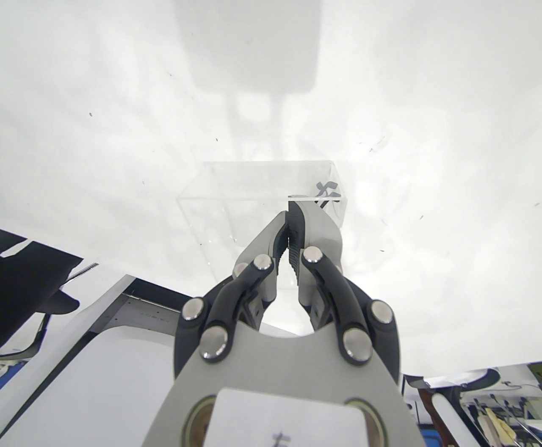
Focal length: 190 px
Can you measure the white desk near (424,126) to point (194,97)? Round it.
0.14 meters
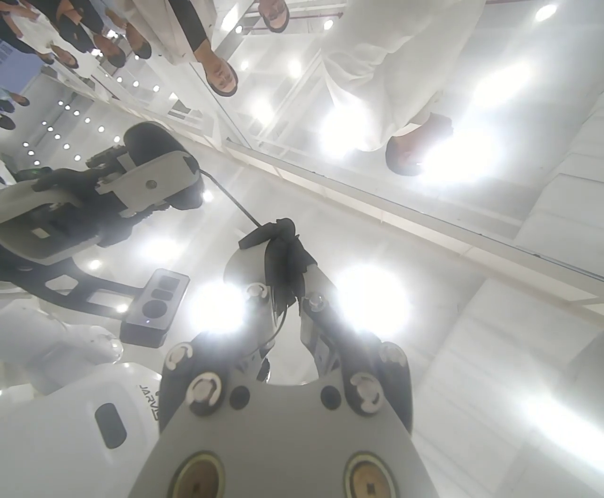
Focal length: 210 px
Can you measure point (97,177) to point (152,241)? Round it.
5.74 meters
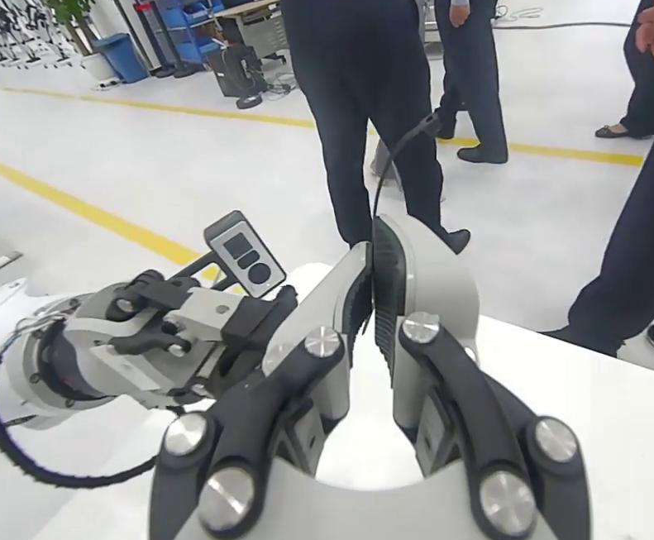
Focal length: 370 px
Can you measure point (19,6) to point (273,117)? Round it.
4.89 meters
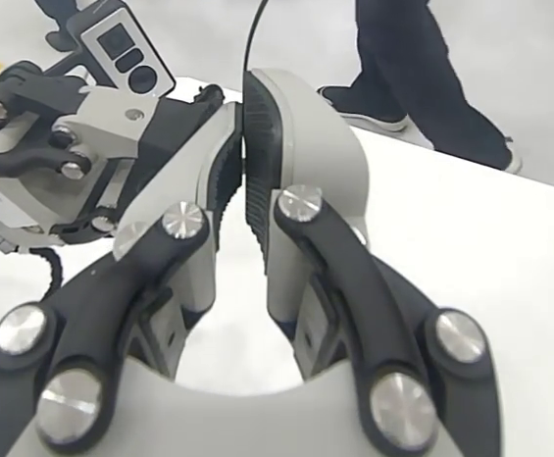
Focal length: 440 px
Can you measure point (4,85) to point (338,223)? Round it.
0.12 meters
